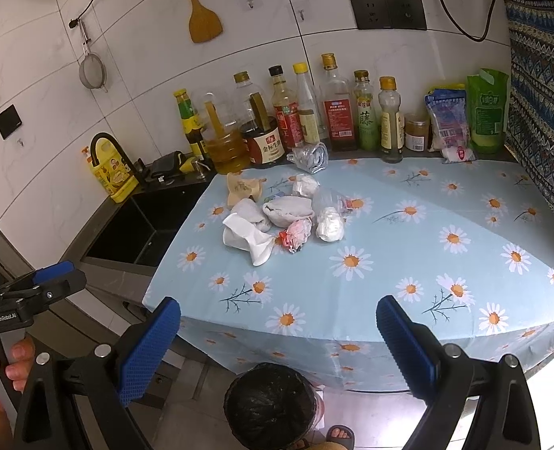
which one is more distant the point at (120, 176) or the green bottle seen at (365, 121)
the point at (120, 176)
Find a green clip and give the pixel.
This photo doesn't show any green clip.
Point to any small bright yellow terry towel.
I can't see the small bright yellow terry towel here.
I'd like the distance from the camera to the point at (341, 83).
~48.3 cm
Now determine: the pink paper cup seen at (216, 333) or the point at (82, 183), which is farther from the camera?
I can't find the pink paper cup in this picture.
